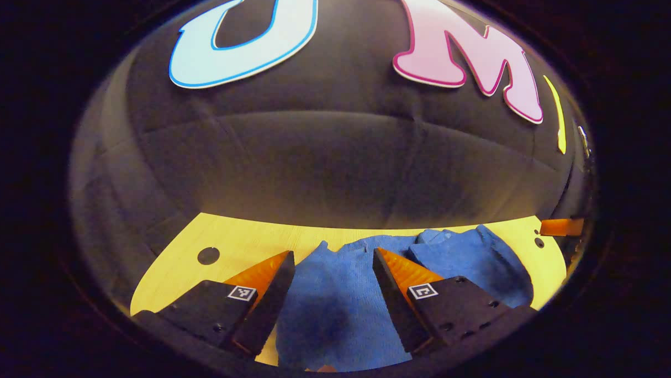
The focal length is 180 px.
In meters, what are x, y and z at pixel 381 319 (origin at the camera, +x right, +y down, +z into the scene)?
(0.065, 0.202, 0.172)

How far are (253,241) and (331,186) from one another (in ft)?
0.68

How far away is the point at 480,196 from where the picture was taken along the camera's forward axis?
279 millimetres

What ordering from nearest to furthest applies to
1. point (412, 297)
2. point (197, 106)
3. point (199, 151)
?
point (412, 297) → point (197, 106) → point (199, 151)

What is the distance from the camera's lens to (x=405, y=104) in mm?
205

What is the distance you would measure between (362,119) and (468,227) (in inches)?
14.92

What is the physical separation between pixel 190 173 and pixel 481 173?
1.975 ft

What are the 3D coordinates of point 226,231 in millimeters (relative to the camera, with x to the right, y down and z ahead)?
(-250, 111, 341)

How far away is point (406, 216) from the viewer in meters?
0.33

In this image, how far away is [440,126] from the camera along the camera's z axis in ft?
0.72

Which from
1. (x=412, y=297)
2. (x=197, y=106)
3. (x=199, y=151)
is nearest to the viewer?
(x=412, y=297)

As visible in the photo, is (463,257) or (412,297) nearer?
(412,297)

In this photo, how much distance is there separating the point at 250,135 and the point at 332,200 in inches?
7.39

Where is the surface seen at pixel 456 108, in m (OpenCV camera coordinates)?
(0.188, -0.141, 0.199)

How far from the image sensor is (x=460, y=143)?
23.6cm

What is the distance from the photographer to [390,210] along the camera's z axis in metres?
0.32

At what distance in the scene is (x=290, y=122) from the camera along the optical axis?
0.23 meters

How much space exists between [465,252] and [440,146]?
9.74 inches

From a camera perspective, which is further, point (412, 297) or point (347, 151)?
point (347, 151)

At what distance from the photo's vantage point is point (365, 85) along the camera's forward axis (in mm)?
193

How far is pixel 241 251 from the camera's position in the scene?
29.3cm

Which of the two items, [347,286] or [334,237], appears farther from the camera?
[334,237]

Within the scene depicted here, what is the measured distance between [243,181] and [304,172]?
0.12 m
